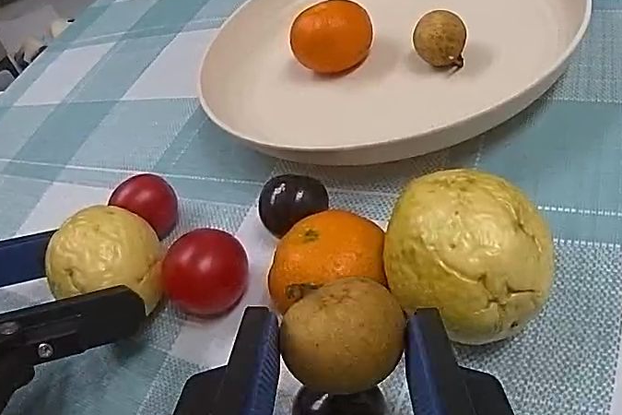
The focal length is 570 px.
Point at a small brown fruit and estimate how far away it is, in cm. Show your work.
Position in the image: (439, 36)
Endpoints: (440, 10), (440, 68)
Size in the image = 68 - 10 = 58 px
Physical size: about 2.9 cm
Depth = focal length * physical size / size in the image = 570 * 2.9 / 58 = 28.5 cm
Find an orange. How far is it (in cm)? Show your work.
Position in the image: (331, 36)
Endpoints: (289, 36), (372, 36)
Size in the image = 372 - 289 = 83 px
Physical size: about 4.3 cm
Depth = focal length * physical size / size in the image = 570 * 4.3 / 83 = 29.5 cm
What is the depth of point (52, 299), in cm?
25.2
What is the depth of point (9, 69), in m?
1.73
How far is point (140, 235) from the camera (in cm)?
20.6
